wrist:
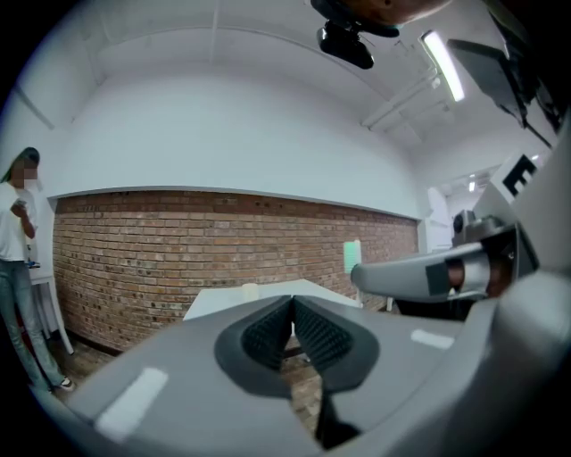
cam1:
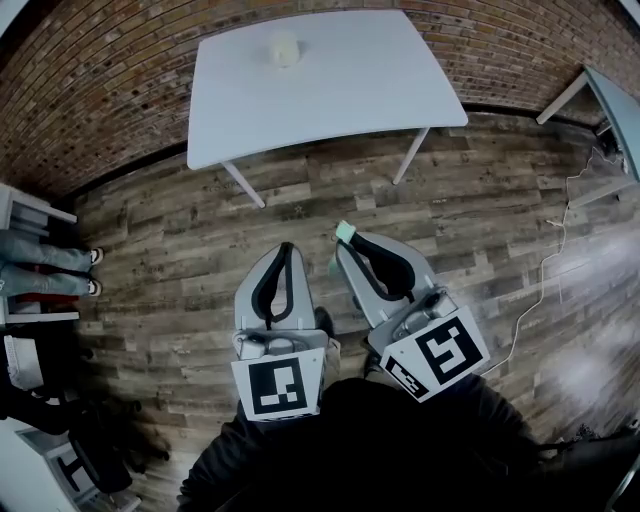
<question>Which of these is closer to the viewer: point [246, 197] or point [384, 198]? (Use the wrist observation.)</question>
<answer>point [246, 197]</answer>
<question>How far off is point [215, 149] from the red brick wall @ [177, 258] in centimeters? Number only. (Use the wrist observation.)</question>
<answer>79.3</answer>
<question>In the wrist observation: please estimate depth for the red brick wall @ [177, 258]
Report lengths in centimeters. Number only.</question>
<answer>75.6</answer>
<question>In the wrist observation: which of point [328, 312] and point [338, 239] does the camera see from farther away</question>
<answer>point [338, 239]</answer>
